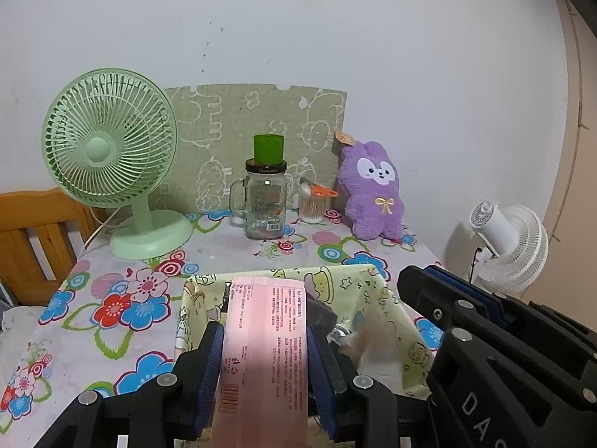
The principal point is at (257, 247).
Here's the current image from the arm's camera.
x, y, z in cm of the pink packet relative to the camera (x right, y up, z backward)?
(-0.1, -6.4, -9.8)
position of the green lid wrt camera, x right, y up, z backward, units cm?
(0.9, 18.9, -41.3)
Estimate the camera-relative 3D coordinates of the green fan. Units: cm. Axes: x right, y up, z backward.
(-19.7, 17.2, -27.7)
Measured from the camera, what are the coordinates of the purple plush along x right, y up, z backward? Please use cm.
(21.0, 17.1, -48.9)
